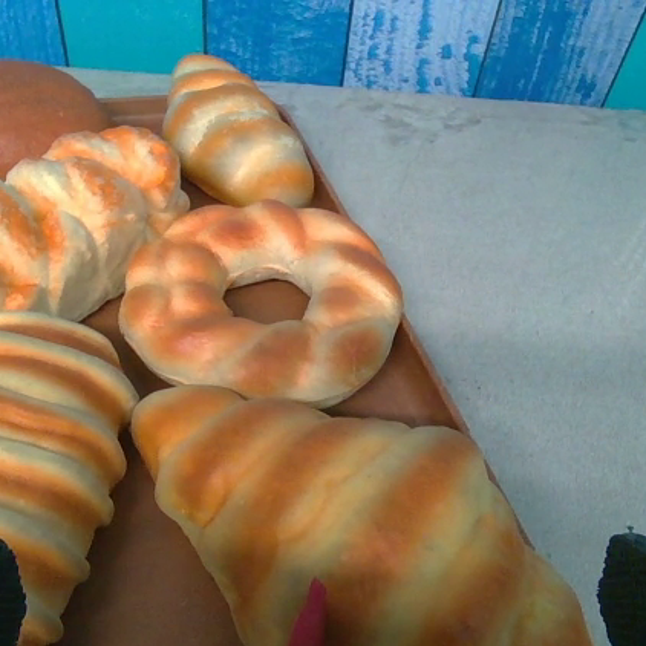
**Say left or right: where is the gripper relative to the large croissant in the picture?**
Left.

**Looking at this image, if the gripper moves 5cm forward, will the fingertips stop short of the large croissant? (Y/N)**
N.

